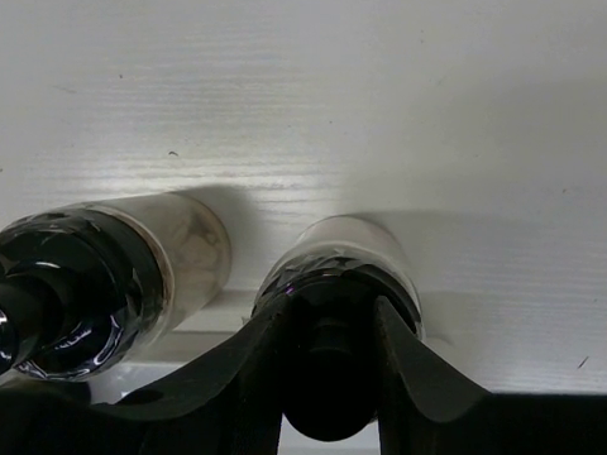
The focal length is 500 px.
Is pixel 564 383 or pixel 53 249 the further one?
pixel 564 383

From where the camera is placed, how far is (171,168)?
270 millimetres

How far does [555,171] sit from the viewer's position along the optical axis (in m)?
0.24

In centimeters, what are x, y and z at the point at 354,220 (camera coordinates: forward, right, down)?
(24.6, 2.6, -0.3)

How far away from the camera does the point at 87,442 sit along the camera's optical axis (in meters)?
0.04

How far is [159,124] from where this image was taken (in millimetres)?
268

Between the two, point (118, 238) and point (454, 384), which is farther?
point (118, 238)

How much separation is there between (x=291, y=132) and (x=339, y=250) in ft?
0.35

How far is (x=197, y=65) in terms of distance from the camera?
0.26 m

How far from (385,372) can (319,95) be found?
187 mm

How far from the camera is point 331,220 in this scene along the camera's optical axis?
24.4 centimetres

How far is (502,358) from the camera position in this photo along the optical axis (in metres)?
0.26

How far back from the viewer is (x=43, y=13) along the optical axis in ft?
0.88

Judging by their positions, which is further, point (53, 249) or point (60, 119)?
point (60, 119)

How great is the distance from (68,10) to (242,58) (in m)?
0.09

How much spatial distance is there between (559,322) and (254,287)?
0.16 m

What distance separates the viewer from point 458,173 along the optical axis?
0.816ft

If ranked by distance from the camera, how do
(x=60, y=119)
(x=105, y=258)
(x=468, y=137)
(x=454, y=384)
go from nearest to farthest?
(x=454, y=384) < (x=105, y=258) < (x=468, y=137) < (x=60, y=119)

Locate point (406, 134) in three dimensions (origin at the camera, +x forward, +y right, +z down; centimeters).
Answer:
(25.0, 5.3, -4.7)

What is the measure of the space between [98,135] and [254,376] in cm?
22.0

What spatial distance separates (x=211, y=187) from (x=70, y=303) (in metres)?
0.12

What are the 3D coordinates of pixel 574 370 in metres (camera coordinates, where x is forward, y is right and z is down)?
(0.252, 0.146, 0.077)

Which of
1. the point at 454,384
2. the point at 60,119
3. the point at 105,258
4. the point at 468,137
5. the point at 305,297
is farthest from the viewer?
the point at 60,119
